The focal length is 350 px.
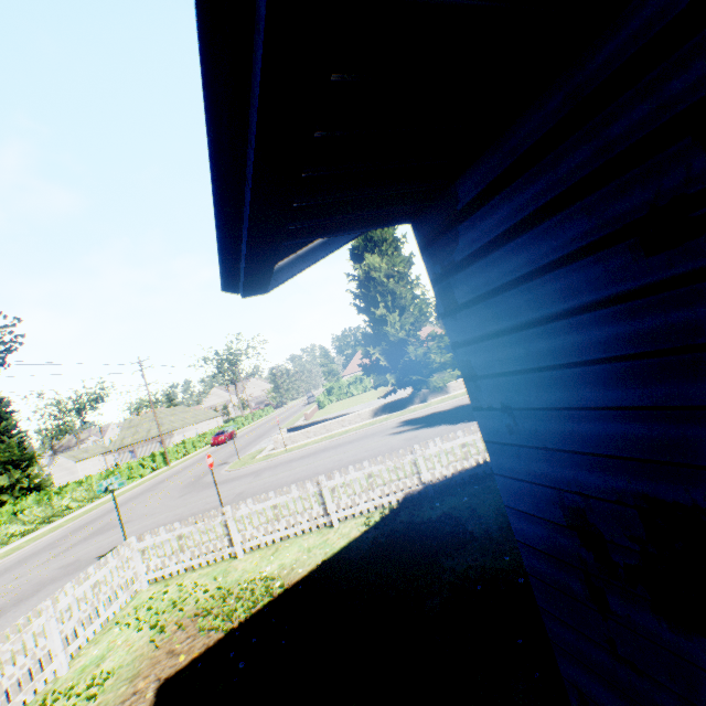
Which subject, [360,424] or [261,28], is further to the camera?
[360,424]

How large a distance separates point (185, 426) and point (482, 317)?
68.3 meters

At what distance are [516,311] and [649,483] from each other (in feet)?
3.12

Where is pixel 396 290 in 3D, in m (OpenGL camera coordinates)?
(3.01, 4.31, -24.41)

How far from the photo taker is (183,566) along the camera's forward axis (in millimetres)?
8820

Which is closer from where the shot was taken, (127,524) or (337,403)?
(127,524)

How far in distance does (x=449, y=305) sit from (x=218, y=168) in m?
1.63

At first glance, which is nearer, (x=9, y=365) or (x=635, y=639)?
(x=635, y=639)

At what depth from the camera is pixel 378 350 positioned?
936 inches

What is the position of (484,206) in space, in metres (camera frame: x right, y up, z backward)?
(0.71, 0.79, -1.90)

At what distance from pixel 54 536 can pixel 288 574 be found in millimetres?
20010

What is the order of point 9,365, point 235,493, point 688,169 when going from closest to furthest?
point 688,169 < point 235,493 < point 9,365

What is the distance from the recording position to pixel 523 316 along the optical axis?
6.11ft

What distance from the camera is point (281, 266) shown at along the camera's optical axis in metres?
2.63

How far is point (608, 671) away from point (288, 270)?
3.16 meters

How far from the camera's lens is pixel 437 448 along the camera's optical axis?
8922 mm

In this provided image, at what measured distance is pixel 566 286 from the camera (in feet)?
5.25

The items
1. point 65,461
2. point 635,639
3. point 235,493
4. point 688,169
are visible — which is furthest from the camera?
point 65,461

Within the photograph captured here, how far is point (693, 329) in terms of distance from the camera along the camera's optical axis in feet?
4.02

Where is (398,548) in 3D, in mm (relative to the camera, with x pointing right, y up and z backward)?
(872, -3729, -6723)

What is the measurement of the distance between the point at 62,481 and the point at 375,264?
79162 millimetres

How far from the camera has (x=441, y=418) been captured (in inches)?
689

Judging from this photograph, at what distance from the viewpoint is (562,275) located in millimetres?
1606
